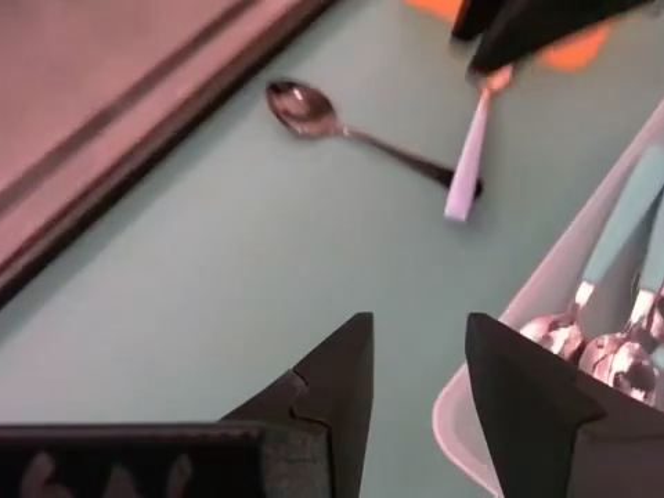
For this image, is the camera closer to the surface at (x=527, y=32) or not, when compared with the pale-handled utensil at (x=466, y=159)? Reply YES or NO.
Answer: YES
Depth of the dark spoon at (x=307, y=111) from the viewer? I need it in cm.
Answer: 33.2 centimetres
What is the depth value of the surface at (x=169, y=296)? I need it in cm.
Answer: 31.1 centimetres
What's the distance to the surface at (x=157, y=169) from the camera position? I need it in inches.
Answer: 13.9 inches
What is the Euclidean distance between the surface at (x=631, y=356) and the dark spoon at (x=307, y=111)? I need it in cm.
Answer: 26.4 centimetres
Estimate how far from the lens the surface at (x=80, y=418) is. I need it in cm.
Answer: 29.0 centimetres
